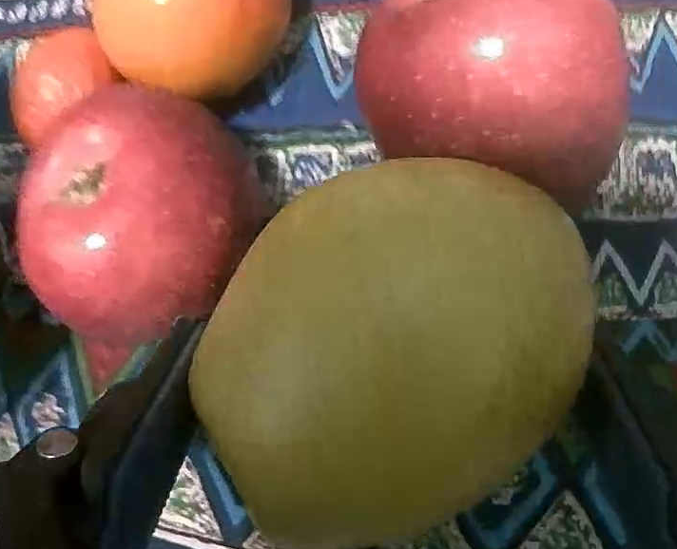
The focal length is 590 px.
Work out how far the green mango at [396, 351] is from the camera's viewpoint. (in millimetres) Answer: 85 millimetres
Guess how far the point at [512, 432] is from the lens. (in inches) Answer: 3.5 inches
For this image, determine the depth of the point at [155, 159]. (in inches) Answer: 5.4 inches
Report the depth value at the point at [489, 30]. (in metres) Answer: 0.112 metres
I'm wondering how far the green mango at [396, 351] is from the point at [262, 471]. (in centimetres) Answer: 2.9 centimetres
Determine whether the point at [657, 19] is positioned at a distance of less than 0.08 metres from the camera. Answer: no
